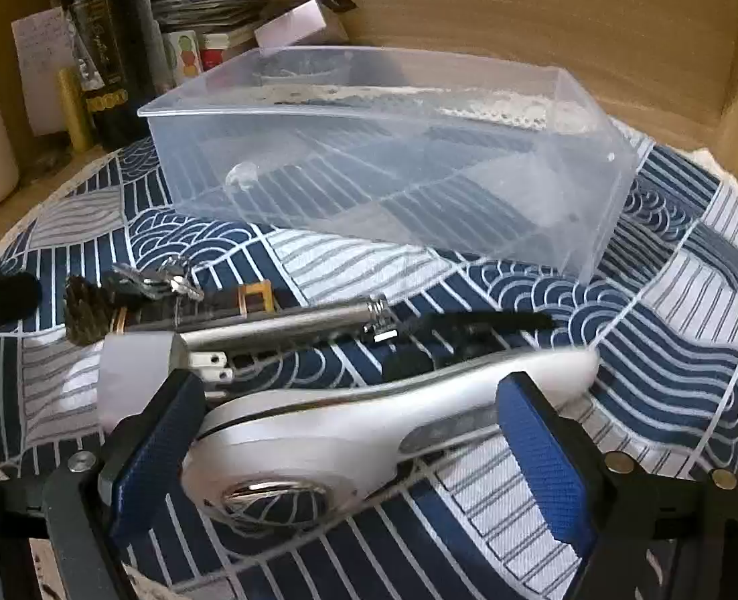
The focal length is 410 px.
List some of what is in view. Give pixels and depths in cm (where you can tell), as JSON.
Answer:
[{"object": "clear plastic box", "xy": [394, 146]}, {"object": "round wire brush", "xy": [87, 312]}, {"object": "blue-and-white patterned cloth", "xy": [716, 360]}, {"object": "dark wine bottle", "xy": [96, 21], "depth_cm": 23.7}, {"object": "silver rod", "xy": [285, 324], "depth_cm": 16.8}, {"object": "white plug adapter", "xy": [138, 369], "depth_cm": 12.2}]

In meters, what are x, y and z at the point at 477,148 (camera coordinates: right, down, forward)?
(0.048, -0.065, 0.167)

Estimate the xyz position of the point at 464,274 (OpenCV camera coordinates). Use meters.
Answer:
(0.048, -0.012, 0.202)

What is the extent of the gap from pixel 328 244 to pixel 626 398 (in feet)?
0.542

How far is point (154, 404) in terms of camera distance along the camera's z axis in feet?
0.281

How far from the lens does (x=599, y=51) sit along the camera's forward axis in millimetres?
316

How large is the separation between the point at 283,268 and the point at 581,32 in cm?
37.3

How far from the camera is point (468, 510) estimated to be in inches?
4.84

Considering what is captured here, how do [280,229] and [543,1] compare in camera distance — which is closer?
[280,229]

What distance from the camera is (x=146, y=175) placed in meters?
0.282

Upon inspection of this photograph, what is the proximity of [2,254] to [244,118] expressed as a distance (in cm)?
21.8

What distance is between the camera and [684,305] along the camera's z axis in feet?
0.608

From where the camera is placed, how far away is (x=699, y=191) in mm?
260

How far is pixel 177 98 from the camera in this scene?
0.213 meters

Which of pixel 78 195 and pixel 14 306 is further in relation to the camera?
pixel 78 195

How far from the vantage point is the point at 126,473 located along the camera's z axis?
64 millimetres

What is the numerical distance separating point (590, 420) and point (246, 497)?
12.9 centimetres

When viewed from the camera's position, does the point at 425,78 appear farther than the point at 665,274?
Yes
